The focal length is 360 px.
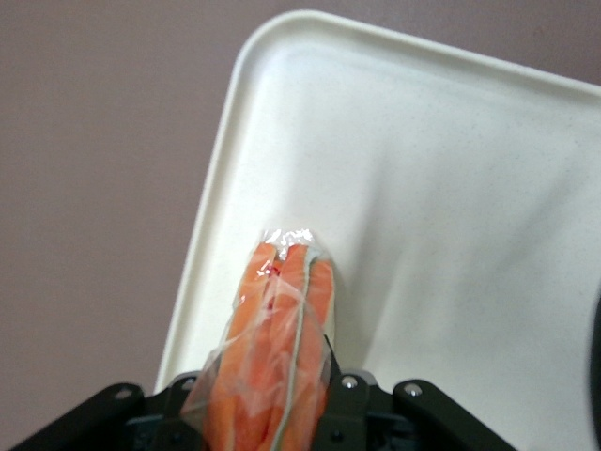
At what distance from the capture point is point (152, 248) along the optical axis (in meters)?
0.213

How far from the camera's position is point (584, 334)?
0.168 metres

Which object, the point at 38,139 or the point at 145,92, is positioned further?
the point at 38,139

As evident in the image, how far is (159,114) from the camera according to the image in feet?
0.652

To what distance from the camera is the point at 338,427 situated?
8.0 centimetres

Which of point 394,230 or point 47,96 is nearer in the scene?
point 394,230

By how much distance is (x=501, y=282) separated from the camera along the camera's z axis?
0.564 ft

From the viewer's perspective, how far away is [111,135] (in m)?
0.207

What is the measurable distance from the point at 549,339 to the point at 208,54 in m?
0.221

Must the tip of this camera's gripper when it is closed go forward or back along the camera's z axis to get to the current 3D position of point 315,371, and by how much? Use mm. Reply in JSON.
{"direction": "back", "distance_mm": 39}

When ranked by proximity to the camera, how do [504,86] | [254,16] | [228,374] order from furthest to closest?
[254,16] → [504,86] → [228,374]

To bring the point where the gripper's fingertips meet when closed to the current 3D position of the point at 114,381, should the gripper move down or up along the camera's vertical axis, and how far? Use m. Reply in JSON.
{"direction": "down", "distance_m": 0.049}

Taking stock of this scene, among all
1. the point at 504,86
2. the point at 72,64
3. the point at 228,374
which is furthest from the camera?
the point at 72,64

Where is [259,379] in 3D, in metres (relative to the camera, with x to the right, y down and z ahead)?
(-0.014, 0.047, 0.111)

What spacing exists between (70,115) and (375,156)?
178 millimetres

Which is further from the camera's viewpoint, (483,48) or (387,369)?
(387,369)

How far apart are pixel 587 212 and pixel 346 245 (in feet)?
0.356

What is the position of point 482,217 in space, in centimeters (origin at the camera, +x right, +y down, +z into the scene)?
(8.3, -0.4, 16.9)

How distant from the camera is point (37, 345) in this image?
246 mm

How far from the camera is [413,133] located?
0.170 metres

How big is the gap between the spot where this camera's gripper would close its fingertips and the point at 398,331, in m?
0.067

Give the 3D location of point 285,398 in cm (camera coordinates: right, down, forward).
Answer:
(-0.6, 5.0, 10.5)

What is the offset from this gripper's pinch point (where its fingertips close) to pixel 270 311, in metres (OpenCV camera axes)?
(-0.003, -0.021, -0.018)

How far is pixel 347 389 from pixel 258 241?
0.336 feet

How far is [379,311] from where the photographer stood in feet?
0.614

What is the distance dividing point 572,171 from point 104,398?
0.197 meters

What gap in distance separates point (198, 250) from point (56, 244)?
0.343ft
